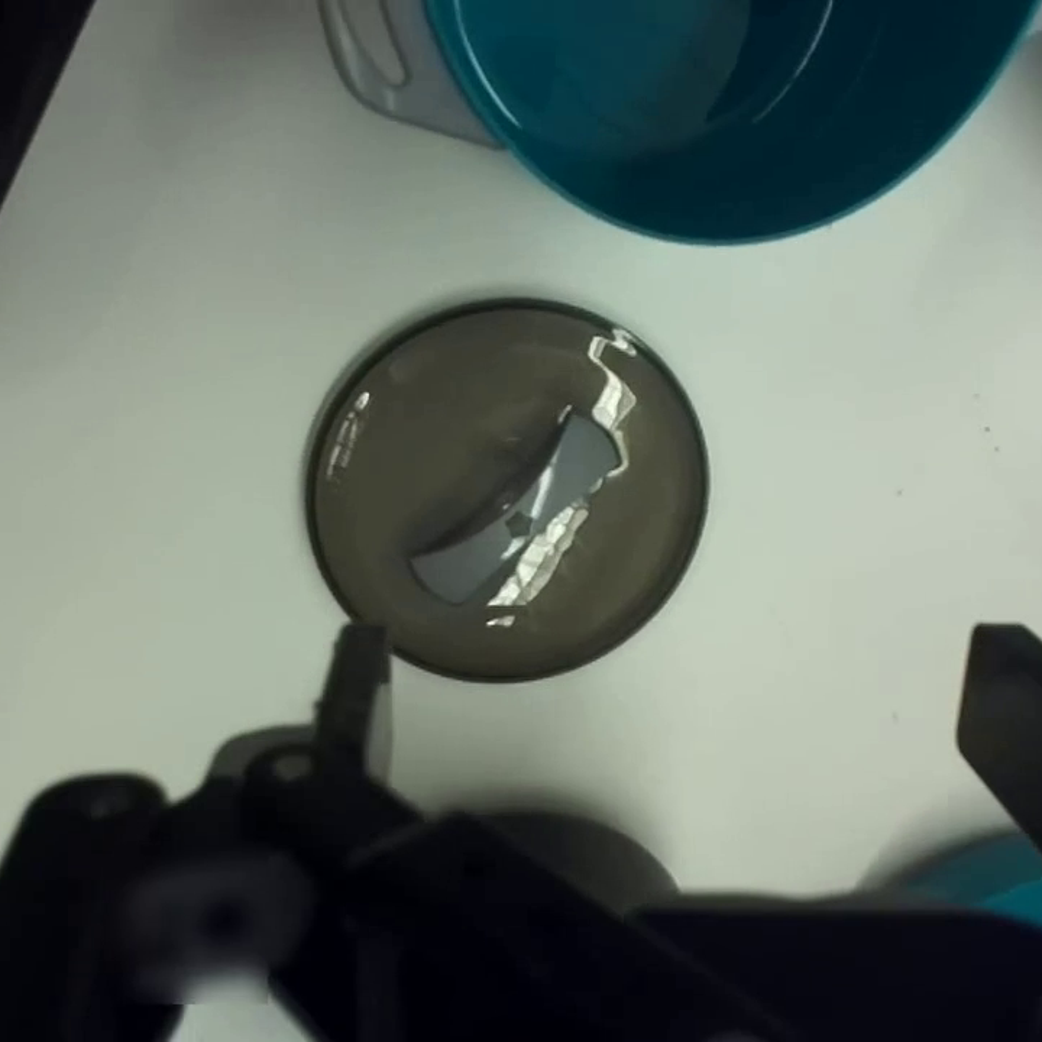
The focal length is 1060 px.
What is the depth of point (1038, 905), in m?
0.347
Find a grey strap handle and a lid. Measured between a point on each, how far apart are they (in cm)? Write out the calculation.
Grey strap handle: at (426, 103), depth ~ 18.4 cm
Lid: at (510, 450), depth ~ 29.3 cm
Gap in the image plane ~ 5.6 cm
Depth gap = 29.3 - 18.4 = 10.9 cm
Distance = sqrt(gap in the image plane**2 + depth gap**2) = sqrt(5.6**2 + 10.9**2) = 12.3 cm
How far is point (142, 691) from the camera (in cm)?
31.1
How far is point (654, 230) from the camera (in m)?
0.195
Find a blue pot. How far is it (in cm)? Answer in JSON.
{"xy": [722, 117], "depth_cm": 26.4}
